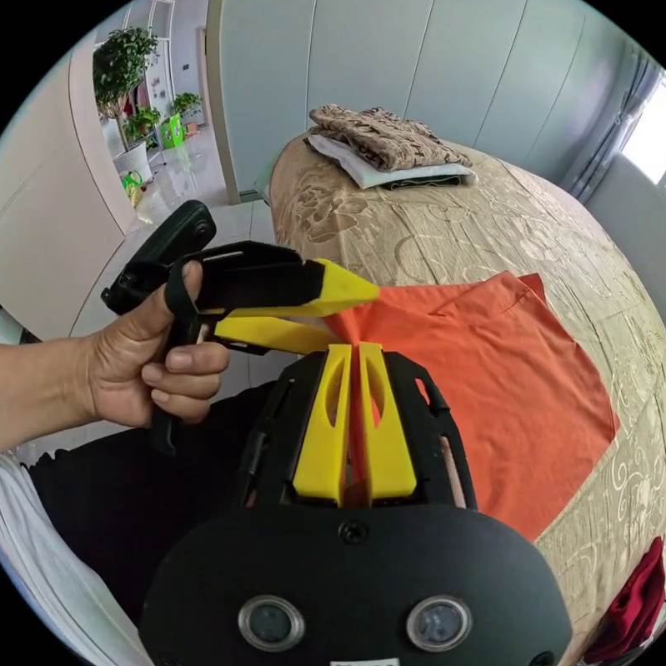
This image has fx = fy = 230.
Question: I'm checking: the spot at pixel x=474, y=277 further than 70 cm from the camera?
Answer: Nope

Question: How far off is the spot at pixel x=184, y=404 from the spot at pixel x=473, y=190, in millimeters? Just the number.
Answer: 947

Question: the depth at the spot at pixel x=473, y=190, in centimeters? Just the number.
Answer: 64.4

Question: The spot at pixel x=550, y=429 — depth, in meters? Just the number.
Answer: 0.242

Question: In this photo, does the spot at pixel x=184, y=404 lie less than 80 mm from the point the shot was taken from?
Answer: Nope

